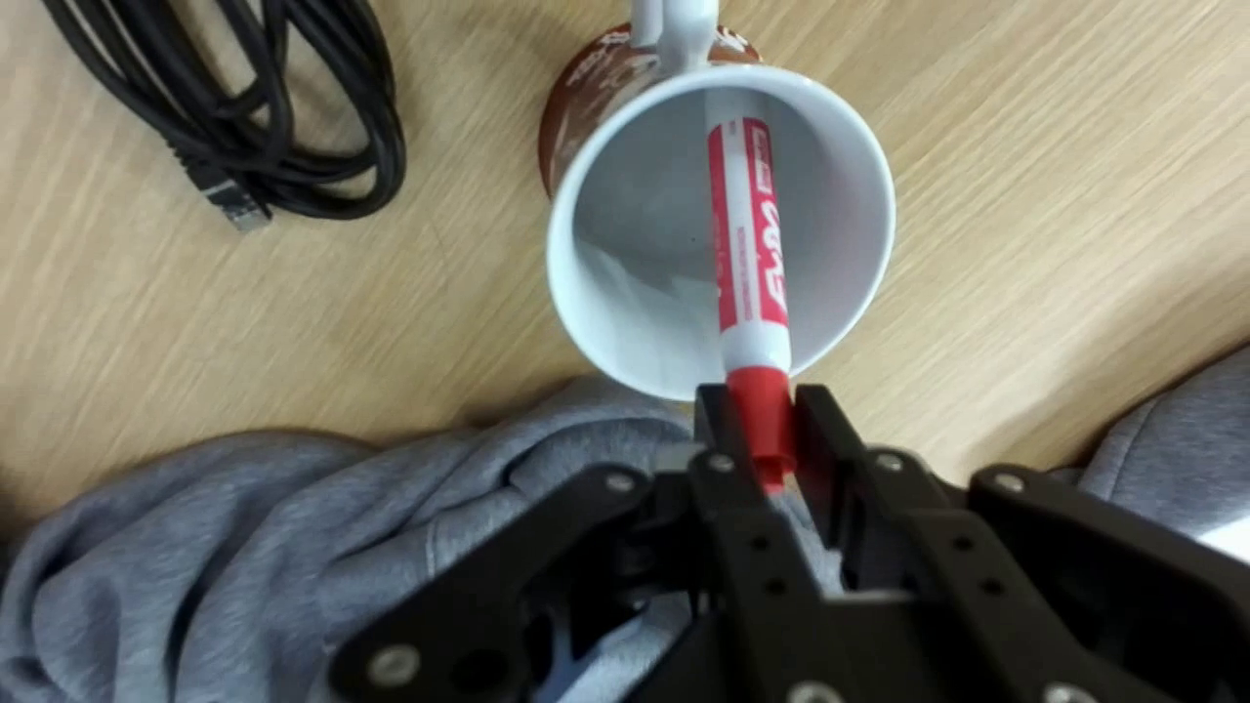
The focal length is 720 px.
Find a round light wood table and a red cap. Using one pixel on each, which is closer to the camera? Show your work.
Round light wood table: at (440, 292), depth ≈ 27.9 cm
Red cap: at (761, 410), depth ≈ 16.5 cm
Compare the depths: 16.5 < 27.9
Answer: red cap
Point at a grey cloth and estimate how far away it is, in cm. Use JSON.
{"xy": [243, 565], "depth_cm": 27.0}
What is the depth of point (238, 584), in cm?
26.9
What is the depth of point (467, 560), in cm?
10.0
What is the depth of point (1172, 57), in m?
0.271
